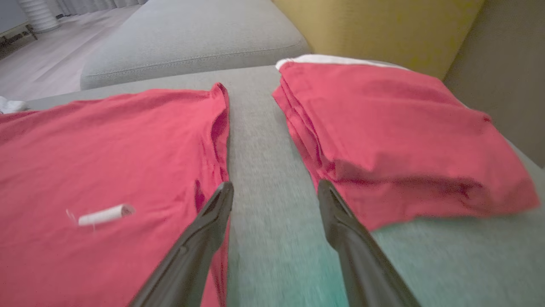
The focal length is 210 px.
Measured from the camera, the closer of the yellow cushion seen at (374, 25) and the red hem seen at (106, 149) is the red hem.
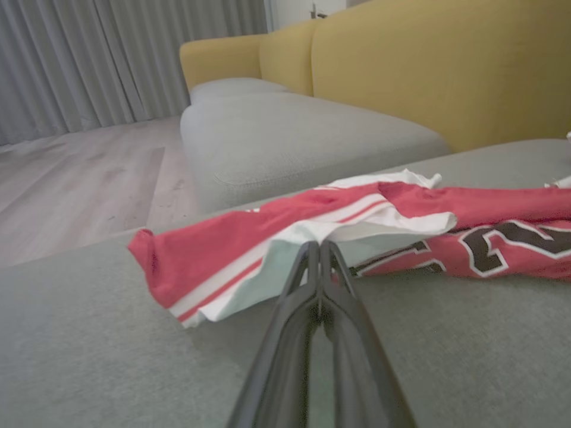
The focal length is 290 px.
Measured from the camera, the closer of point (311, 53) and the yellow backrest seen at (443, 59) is the yellow backrest seen at (443, 59).
